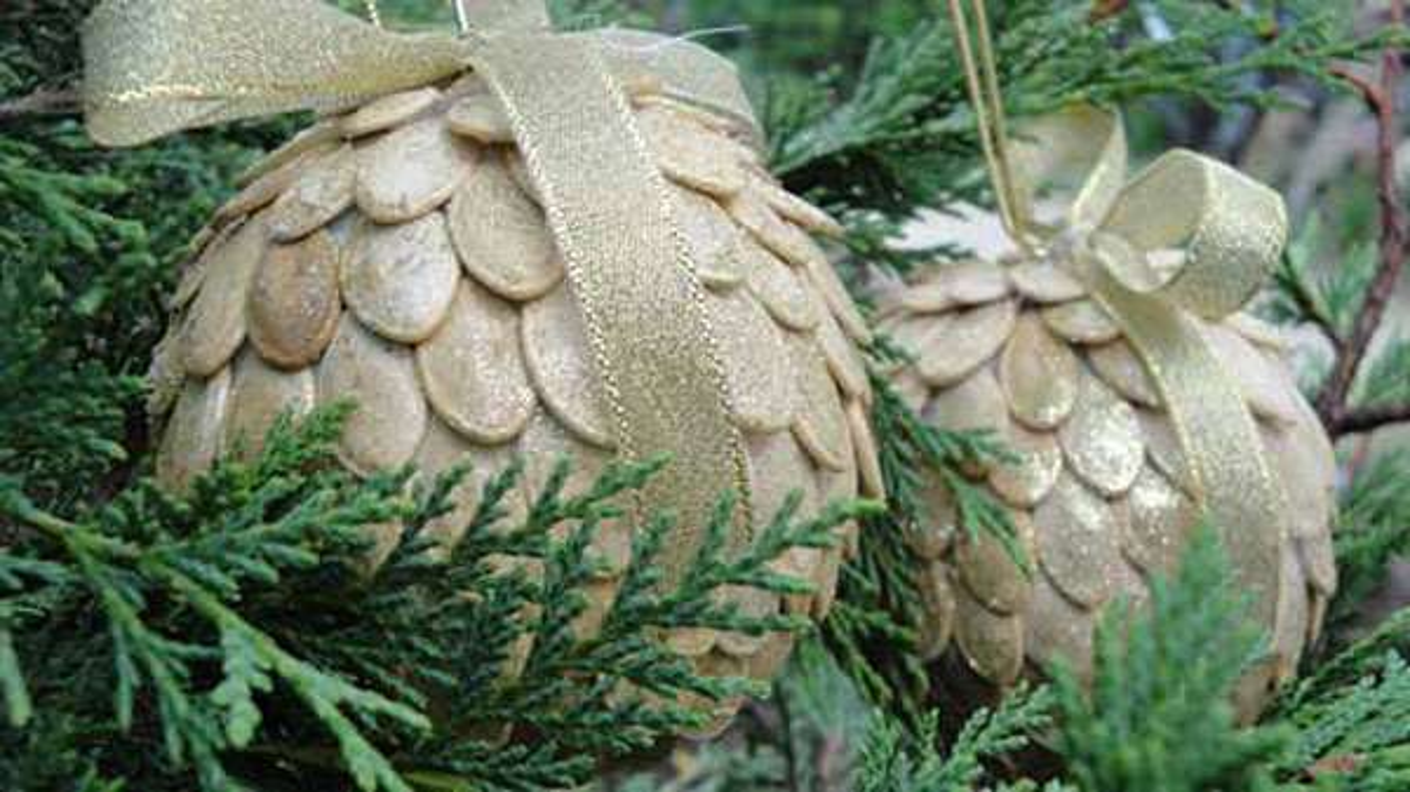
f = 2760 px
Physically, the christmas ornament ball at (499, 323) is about 0.087 m in length.
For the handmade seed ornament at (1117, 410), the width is 0.080 m.
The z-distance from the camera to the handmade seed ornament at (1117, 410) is 0.397 m.
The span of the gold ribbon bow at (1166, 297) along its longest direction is 0.079 m.
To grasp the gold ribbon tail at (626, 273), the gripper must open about 0.015 m.
